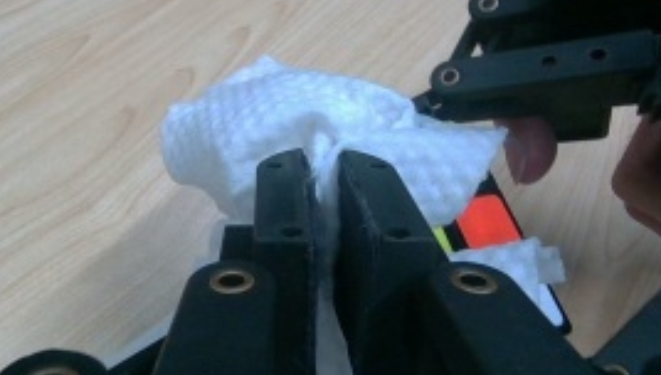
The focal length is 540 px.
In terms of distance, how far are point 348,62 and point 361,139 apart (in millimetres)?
196

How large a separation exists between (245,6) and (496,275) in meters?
0.288

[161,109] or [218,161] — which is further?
[161,109]

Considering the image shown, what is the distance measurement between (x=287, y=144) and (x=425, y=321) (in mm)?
59

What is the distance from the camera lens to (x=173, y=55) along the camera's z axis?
0.287 metres

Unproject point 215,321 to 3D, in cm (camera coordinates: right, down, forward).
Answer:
(-1.4, 1.6, 6.3)

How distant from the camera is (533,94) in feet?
0.478

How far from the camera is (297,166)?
10.0 cm

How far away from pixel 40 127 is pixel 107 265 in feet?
0.284

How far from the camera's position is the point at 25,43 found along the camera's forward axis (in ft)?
0.909

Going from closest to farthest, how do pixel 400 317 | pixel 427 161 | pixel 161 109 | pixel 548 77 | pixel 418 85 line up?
pixel 400 317 → pixel 427 161 → pixel 548 77 → pixel 161 109 → pixel 418 85

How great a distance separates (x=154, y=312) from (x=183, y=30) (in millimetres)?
173

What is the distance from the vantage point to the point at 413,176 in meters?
0.114

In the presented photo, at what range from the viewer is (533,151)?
0.537ft

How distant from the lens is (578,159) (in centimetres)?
28.3

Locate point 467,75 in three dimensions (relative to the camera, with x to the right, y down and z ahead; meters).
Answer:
(0.034, -0.029, 0.140)

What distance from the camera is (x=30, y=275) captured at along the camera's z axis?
20.0 centimetres

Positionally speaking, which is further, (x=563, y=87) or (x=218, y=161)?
(x=563, y=87)

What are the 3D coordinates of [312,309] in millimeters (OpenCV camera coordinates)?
(-3, 18, 80)

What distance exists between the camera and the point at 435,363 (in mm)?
72

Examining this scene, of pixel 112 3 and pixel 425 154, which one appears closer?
pixel 425 154

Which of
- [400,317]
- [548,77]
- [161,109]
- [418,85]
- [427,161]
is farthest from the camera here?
[418,85]
